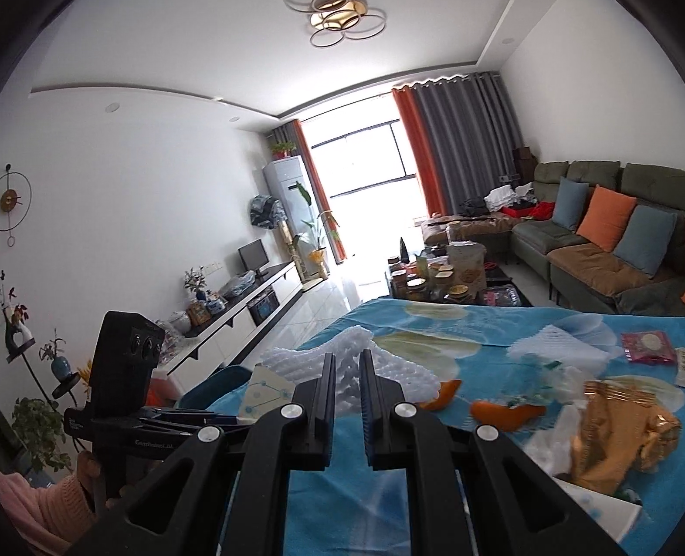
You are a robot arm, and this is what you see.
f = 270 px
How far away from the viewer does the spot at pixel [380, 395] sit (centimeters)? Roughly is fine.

9 centimeters

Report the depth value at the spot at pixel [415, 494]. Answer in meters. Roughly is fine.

0.05 meters

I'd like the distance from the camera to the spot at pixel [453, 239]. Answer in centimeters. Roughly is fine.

172 centimeters

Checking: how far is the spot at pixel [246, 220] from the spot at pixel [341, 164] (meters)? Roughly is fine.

1.72 meters

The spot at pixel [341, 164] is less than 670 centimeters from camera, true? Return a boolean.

true

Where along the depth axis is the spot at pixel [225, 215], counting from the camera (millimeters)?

2640 millimeters

